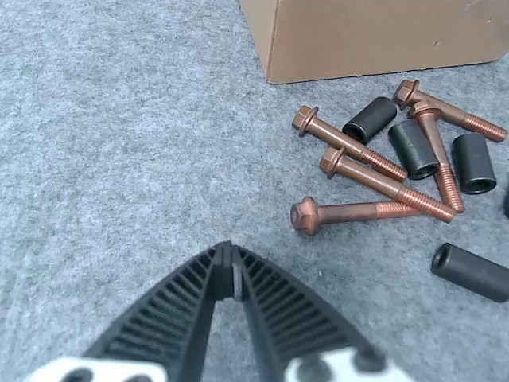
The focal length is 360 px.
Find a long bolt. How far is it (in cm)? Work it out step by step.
Position in the image: (335, 161)
Opposite edges: (323, 156), (437, 218)
Apparent span = √((437 − 323)² + (218 − 156)²) = 130 px
Real span ≈ 7.1 cm
Depth = focal length × real span ÷ apparent span = 360 × 7.1 ÷ 130 = 19.7 cm
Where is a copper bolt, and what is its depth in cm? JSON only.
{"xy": [306, 121], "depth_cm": 22.0}
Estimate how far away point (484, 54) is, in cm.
26.6
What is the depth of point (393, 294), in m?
0.18
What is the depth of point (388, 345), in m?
0.17
